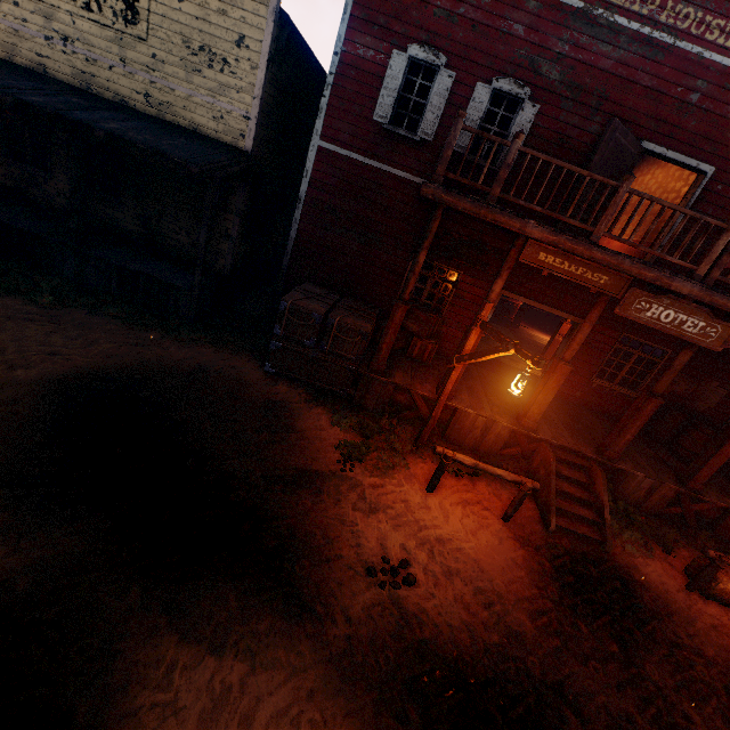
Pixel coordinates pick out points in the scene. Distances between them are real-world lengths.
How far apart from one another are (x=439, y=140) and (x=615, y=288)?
5.26m

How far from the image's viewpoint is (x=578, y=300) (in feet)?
31.7

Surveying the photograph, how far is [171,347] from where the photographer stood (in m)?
8.12

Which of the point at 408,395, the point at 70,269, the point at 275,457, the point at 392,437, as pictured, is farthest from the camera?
the point at 70,269

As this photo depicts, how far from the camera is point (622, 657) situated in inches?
199

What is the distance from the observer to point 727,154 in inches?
318

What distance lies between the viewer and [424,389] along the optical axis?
8.20 meters

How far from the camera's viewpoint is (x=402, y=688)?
3.87 metres

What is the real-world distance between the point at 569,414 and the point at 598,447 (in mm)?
1517

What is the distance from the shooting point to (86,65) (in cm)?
893

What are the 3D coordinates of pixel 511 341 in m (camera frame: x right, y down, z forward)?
(2.35, -0.38, 5.86)

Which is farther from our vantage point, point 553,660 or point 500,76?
point 500,76

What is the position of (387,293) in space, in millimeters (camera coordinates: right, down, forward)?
(624, -1999, 10234)

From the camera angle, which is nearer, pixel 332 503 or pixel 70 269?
pixel 332 503

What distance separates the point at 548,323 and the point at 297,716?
823 inches

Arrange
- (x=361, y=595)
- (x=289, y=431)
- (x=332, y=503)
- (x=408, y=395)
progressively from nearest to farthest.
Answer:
(x=361, y=595), (x=332, y=503), (x=289, y=431), (x=408, y=395)

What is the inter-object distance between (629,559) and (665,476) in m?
2.63

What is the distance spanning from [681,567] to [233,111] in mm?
14048

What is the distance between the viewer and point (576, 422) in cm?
951

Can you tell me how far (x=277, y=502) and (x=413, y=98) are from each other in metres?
9.06

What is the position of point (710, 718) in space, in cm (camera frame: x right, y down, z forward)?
(446, 456, 471)

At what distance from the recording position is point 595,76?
7.86 m
